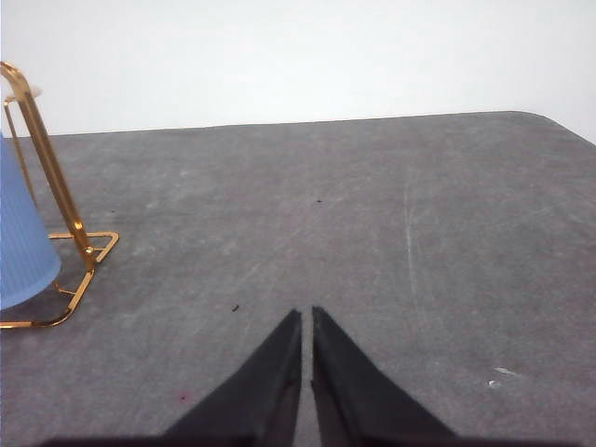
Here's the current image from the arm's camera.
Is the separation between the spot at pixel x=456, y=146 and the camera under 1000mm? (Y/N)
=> Y
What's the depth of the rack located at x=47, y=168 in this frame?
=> 310mm
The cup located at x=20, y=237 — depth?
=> 273mm
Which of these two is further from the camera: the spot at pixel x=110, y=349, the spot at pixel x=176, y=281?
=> the spot at pixel x=176, y=281
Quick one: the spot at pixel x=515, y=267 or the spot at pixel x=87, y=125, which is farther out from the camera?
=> the spot at pixel x=87, y=125
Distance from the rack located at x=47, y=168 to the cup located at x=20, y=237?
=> 63mm
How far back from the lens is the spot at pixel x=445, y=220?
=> 415mm
